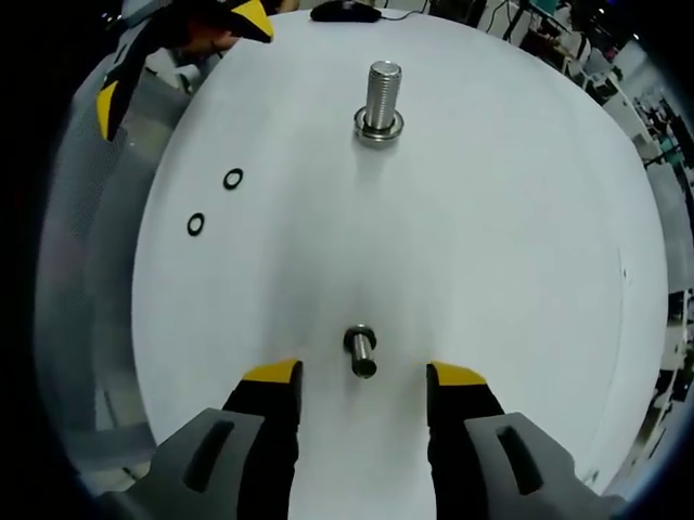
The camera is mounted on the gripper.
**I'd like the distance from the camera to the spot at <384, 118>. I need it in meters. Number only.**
0.131

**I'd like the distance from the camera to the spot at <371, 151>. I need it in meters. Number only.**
0.157

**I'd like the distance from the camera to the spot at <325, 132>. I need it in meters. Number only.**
0.159

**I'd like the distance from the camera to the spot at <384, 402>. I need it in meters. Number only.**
0.131

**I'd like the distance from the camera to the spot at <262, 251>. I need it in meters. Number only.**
0.146

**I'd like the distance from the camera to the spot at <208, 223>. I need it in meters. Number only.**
0.149

